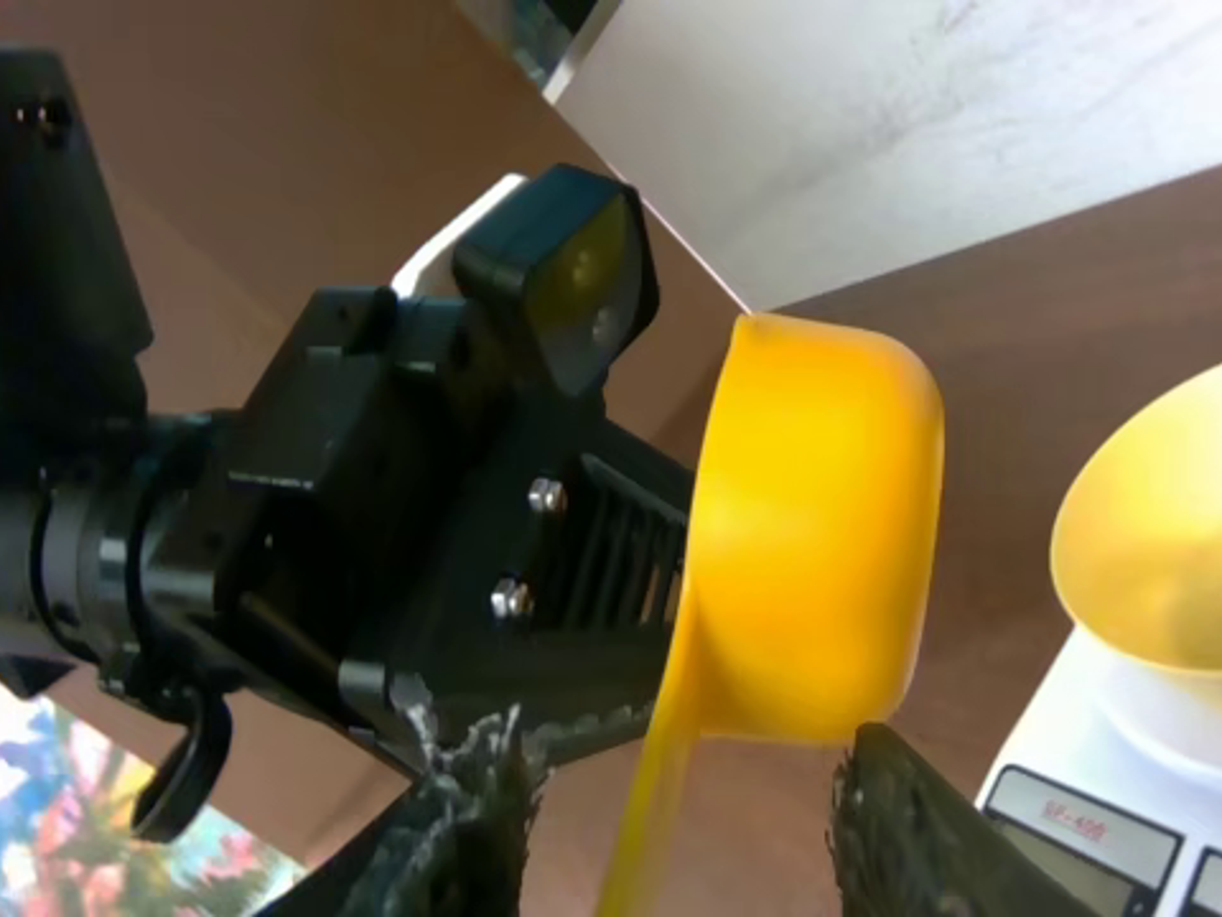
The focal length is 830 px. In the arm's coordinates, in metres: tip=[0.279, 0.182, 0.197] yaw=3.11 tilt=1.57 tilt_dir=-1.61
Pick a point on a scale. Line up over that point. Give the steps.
Scale: pixel (1190, 813)
Going straight down, the gripper lands: below the picture
Error right in the picture ≈ 0.027 m
Error up in the picture ≈ 0.103 m
Picture right, in the arm's axes = (cos(yaw), sin(yaw)) = (cos(3.11), sin(3.11)) = (-1.000, 0.032)
Picture up, in the arm's axes = (-sin(yaw), cos(yaw)) = (-0.032, -1.000)
Move = error right × picture right + error up × picture up = 0.027 × (-1.000, 0.032) + 0.103 × (-0.032, -1.000) = (-0.030, -0.102) m
Goal = tip + move = (0.279, 0.182) + (-0.030, -0.102) = (0.249, 0.080) m
Distance to move = √((-0.030)² + (-0.102)²) = 0.106 m
Lined up before moving (within 0.02 m)? 0.106 ≥ 0.02, so no
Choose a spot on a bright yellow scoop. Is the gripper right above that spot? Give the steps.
Bright yellow scoop: pixel (821, 457)
Going straight down, the gripper lands: below the picture
Error right in the picture ≈ 0.031 m
Error up in the picture ≈ 0.022 m
Picture right, in the arm's axes = (cos(yaw), sin(yaw)) = (cos(3.11), sin(3.11)) = (-1.000, 0.032)
Picture up, in the arm's axes = (-sin(yaw), cos(yaw)) = (-0.032, -1.000)
Move = error right × picture right + error up × picture up = 0.031 × (-1.000, 0.032) + 0.022 × (-0.032, -1.000) = (-0.032, -0.021) m
Goal = tip + move = (0.279, 0.182) + (-0.032, -0.021) = (0.247, 0.161) m
Distance to move = √((-0.032)² + (-0.021)²) = 0.038 m
Lined up (within 0.02 m)? 0.038 ≥ 0.02, so no
